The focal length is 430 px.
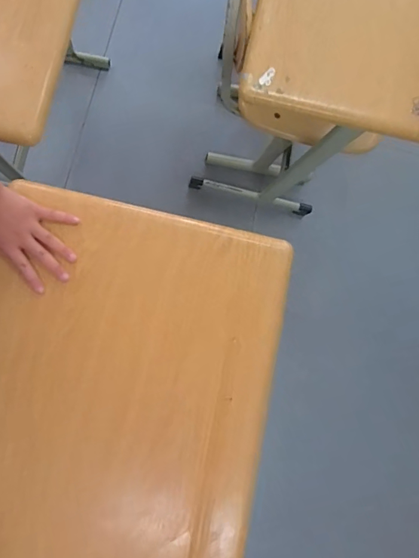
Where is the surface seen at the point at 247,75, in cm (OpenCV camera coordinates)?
(5.7, -31.1, 62.0)

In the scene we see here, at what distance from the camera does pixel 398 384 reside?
1.622 metres

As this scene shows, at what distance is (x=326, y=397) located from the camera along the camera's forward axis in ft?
5.575

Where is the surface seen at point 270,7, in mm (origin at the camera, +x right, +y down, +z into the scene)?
(96, -426, 625)

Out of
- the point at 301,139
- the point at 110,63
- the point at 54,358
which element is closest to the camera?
the point at 54,358

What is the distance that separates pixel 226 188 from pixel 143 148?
1.008ft

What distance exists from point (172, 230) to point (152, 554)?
39.2 cm

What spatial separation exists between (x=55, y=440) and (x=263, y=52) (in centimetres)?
61.4

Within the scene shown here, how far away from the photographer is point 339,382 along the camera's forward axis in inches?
66.88

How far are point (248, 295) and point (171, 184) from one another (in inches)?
33.88

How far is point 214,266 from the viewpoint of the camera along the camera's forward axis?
1.991 ft

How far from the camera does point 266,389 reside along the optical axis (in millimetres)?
618

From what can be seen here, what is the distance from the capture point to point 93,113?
1.380 meters

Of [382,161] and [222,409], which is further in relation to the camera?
[382,161]

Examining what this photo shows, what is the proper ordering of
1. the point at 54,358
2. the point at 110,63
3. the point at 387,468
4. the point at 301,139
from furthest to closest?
the point at 387,468, the point at 110,63, the point at 301,139, the point at 54,358

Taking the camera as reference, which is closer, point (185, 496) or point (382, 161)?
point (185, 496)

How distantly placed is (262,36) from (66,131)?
36.63 inches

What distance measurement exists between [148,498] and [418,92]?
26.47 inches

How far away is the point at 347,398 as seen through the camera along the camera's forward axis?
5.502 ft

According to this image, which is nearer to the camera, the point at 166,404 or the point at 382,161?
the point at 166,404

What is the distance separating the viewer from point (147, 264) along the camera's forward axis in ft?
1.949

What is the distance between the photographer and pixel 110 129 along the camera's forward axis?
1.378 m

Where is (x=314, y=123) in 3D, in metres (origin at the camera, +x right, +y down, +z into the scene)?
(0.234, -0.360, 0.967)
